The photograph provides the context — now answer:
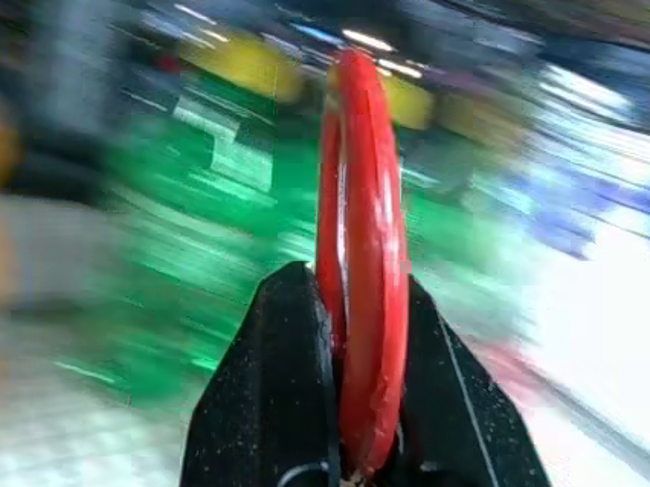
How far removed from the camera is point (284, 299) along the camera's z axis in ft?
0.253

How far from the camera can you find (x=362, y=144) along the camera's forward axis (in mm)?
63

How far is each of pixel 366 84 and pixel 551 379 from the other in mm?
409

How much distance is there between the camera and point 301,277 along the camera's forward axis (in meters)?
0.082

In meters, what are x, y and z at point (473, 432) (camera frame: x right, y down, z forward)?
(0.015, 0.020, 0.064)

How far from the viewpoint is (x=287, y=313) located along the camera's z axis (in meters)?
0.074

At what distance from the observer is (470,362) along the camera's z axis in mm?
73

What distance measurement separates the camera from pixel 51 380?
243mm

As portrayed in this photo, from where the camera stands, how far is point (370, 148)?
0.207ft

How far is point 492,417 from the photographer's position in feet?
0.219

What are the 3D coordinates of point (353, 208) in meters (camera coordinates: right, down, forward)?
(0.003, -0.004, 0.063)

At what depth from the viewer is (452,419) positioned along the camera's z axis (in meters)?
0.064

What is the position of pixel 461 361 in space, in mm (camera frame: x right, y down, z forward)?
(16, 14, 72)

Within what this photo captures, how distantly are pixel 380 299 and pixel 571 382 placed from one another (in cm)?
42.0
